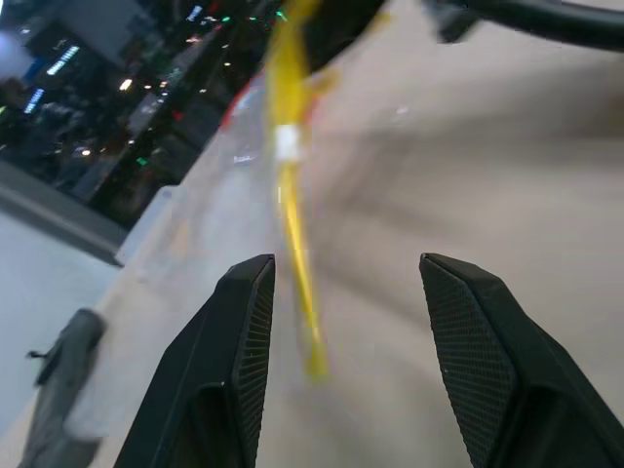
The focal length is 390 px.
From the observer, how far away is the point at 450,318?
8.3cm

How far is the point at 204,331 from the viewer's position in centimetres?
6.7

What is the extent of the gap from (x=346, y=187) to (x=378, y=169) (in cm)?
2.8

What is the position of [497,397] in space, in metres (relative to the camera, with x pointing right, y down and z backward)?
(0.030, 0.026, -0.063)

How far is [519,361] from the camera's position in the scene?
0.06m

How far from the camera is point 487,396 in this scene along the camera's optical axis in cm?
6.6

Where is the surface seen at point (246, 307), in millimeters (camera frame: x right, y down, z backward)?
(-13, 13, -72)

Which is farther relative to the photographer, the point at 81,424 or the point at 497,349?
the point at 81,424

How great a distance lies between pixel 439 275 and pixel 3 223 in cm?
77.0

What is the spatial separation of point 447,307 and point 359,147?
0.23 m

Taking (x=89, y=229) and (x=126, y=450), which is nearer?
(x=126, y=450)

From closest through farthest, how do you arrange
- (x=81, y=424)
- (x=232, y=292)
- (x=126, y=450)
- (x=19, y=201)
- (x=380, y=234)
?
(x=126, y=450) → (x=232, y=292) → (x=380, y=234) → (x=81, y=424) → (x=19, y=201)

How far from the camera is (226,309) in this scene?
72 millimetres

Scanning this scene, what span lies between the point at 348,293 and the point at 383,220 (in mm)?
51

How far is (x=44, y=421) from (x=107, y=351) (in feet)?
0.28

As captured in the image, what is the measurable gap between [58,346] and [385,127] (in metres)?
0.41

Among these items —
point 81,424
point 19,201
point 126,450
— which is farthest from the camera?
point 19,201

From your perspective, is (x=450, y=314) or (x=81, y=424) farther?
(x=81, y=424)

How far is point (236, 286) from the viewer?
0.258 feet

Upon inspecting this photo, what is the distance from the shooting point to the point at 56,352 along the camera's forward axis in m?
0.41

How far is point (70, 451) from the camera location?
0.969 feet

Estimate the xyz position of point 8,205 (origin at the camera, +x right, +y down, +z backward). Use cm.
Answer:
(-51.1, -5.6, -63.8)

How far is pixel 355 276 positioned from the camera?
220 millimetres
